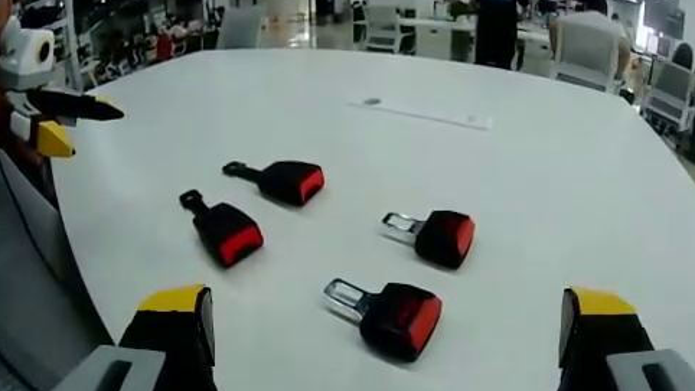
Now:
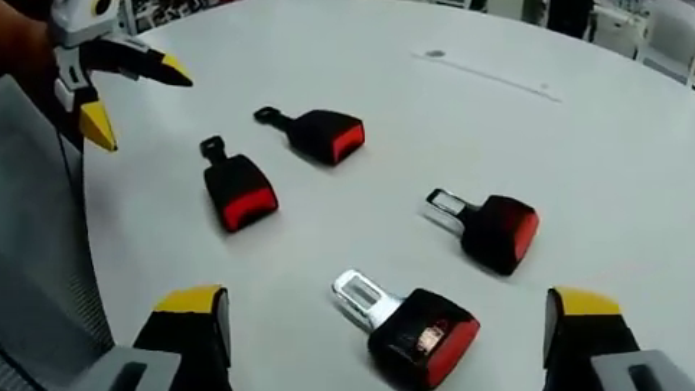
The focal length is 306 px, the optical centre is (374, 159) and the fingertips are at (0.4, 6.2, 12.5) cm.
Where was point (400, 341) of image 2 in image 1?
[384, 323]
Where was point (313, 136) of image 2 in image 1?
[281, 183]
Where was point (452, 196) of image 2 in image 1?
[402, 217]
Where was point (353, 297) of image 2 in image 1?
[340, 300]
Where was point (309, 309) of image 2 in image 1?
[305, 317]
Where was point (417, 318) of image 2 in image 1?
[393, 304]
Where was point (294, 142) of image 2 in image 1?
[264, 189]
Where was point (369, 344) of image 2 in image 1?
[361, 328]
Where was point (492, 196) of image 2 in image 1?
[434, 212]
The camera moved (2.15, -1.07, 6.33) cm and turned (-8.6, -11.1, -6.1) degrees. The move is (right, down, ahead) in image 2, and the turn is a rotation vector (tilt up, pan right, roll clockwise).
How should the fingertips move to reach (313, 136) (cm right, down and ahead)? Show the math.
Match in image 1: (281, 183)
Lens distortion: small
Corrected for the turn = (281, 183) rotated by (8.6, 11.1, 6.1) degrees = (343, 130)
Parallax in x = 343 - 313 = 30 px
Pixels from centre = 343 - 374 = -31 px
Depth = (focal length * move right - pixels from centre * move ahead) / parallax = (306 * 2.15 - (-31) * 6.33) / 30 = (657.9 - (-196.23)) / 30 = 854.13 / 30 = 28.5 cm
Right of the camera = (x - centre x) * depth / focal length = (313 - 374) * 28.5 / 306 = -5.7 cm
Down from the camera = (y - centre y) * depth / focal length = (136 - 159) * 28.5 / 306 = -2.1 cm
Offset = (right, down, depth) - fingertips = (-5.7, -2.1, 28.5) - (0.4, 6.2, 12.5) = (-6.1, -8.3, 16.0) cm
Is that point where the fingertips would close? no
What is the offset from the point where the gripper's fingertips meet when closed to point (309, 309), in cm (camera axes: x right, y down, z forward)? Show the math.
Match in image 1: (305, 317)
Lens distortion: significant, but it mostly cancels in the depth
Corrected for the turn = (305, 317) rotated by (8.6, 11.1, 6.1) degrees = (355, 255)
Parallax in y = 255 - 309 = -54 px
Pixels from centre = 255 - 159 = 96 px
Depth = (focal length * move down - pixels from centre * move ahead) / parallax = (306 * (-1.07) - 96 * 6.33) / (-54) = (-327.42 - 607.68) / (-54) = -935.1 / (-54) = 17.3 cm
Right of the camera ≈ -4.1 cm
Down from the camera ≈ 9.5 cm
Offset = (right, down, depth) - fingertips = (-4.1, 9.5, 17.3) - (0.4, 6.2, 12.5) = (-4.5, 3.3, 4.8) cm
Is that point where the fingertips would close? no
